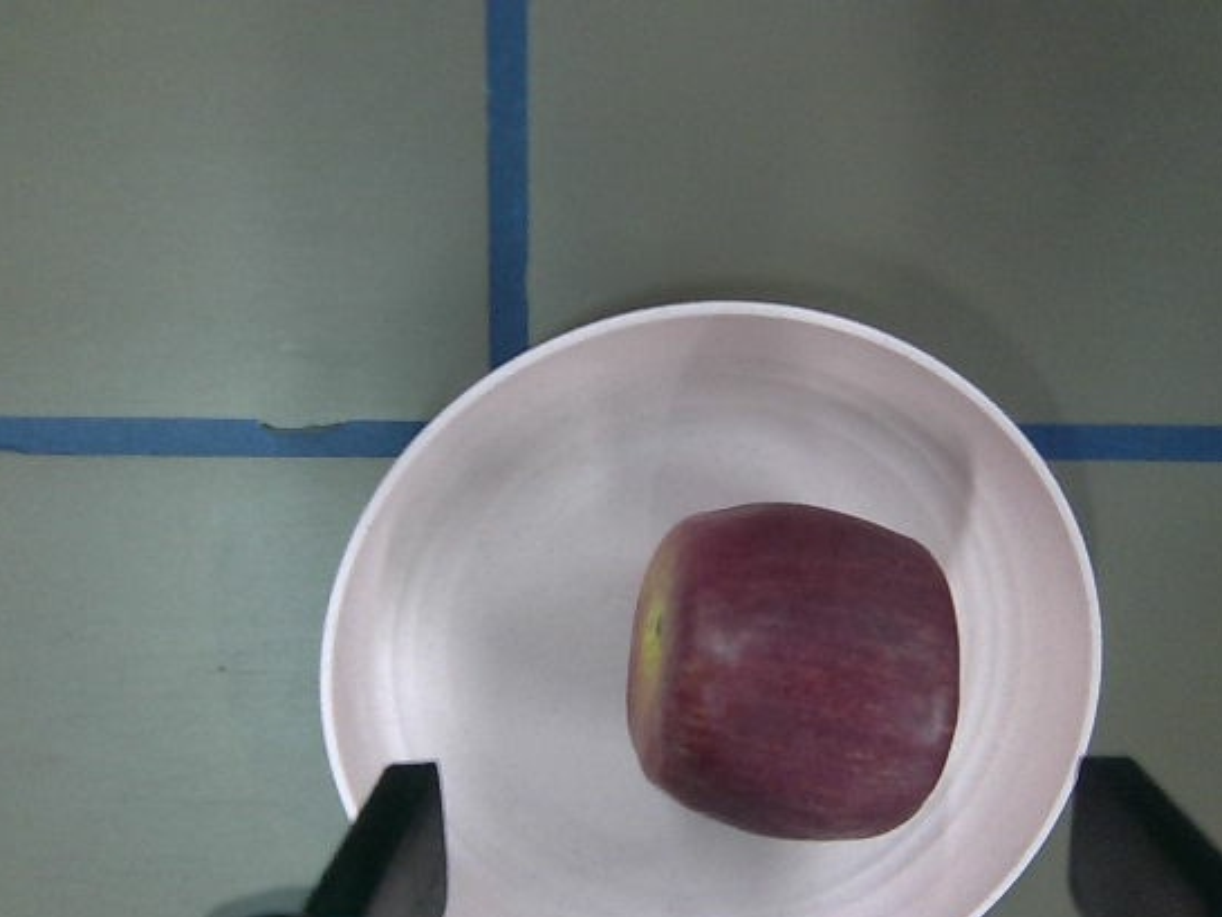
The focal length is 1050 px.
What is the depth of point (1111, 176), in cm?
26.3
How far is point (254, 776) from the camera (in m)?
0.295
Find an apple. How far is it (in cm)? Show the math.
Position in the image: (792, 671)
Edge pixels: (779, 835), (809, 506)
Span in the image = √((809 − 779)² + (835 − 506)²) = 330 px
Actual span ≈ 7.0 cm
Depth = focal length × actual span ÷ span in the image = 1050 × 7.0 ÷ 330 = 22.3 cm
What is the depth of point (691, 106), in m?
0.254
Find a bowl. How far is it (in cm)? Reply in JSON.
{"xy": [510, 532], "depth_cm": 27.1}
